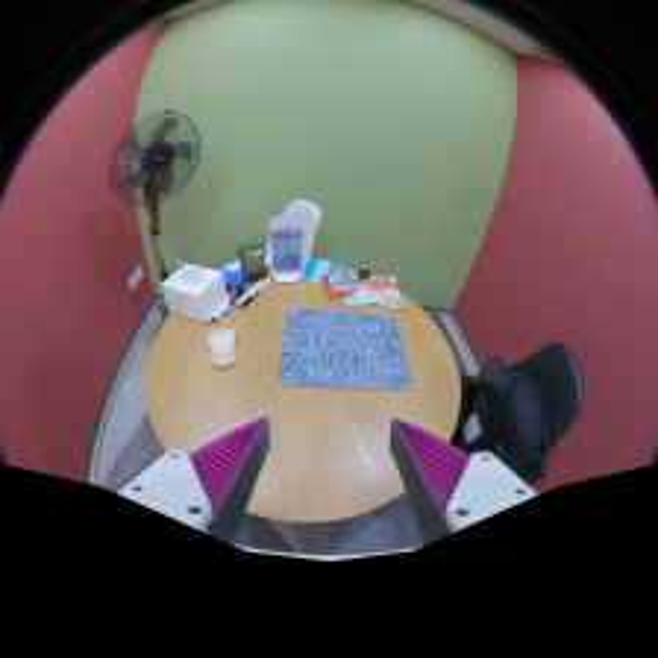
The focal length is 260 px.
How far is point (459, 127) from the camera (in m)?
1.009
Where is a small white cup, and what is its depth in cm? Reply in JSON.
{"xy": [221, 345], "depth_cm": 53.1}
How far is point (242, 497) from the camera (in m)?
0.093
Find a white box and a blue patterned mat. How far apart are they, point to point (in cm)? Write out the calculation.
White box: pixel (195, 289), depth ≈ 57.3 cm
Blue patterned mat: pixel (351, 353), depth ≈ 60.7 cm
Gap in the image plane ≈ 41.5 cm
Depth gap = 60.7 − 57.3 = 3.4 cm
Straight-line distance = √(gap in the image plane² + depth gap²) = √(41.5² + 3.4²) = 41.6 cm
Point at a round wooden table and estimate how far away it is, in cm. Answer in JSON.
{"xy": [265, 398], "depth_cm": 49.5}
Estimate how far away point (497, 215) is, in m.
1.362
